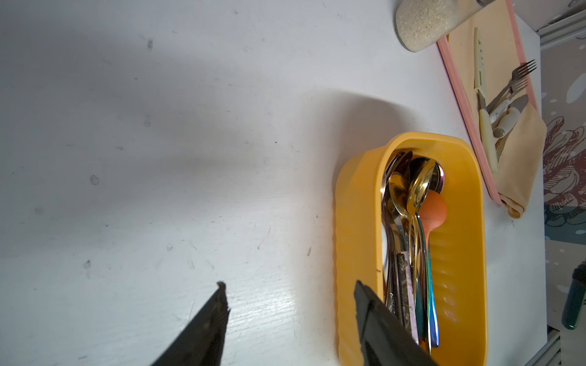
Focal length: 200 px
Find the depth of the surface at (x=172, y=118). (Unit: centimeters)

Looks like 14.7 cm.

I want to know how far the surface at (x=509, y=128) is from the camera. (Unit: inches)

Roughly 14.3 in.

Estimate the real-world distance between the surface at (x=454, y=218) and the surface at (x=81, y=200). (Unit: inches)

About 13.3 in.

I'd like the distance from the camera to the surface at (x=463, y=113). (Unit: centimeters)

That's 32.6 cm.

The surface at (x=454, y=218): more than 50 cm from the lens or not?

No.

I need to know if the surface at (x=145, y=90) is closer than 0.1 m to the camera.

No.

